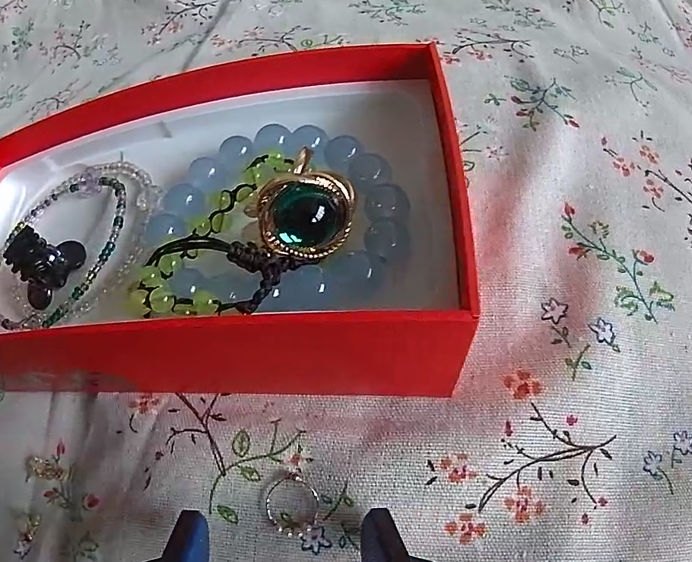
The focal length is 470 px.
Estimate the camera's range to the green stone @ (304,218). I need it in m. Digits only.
0.106
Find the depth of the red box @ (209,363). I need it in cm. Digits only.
11.3
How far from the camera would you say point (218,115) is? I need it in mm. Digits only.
146
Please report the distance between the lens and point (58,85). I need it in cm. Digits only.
28.9
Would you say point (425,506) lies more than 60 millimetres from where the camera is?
yes
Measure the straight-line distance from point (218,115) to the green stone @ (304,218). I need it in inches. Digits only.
2.6
